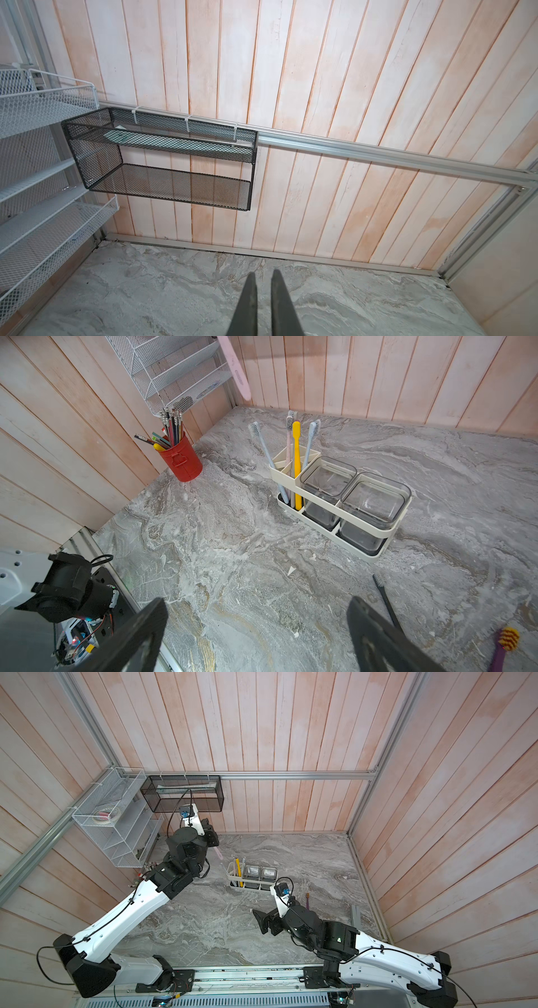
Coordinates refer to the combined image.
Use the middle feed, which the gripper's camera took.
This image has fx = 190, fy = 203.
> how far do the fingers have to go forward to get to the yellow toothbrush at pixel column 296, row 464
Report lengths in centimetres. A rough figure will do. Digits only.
28
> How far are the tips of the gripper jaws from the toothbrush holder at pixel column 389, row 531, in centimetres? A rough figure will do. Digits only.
24
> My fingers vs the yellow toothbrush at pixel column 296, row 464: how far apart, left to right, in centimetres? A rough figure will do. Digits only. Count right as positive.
+7
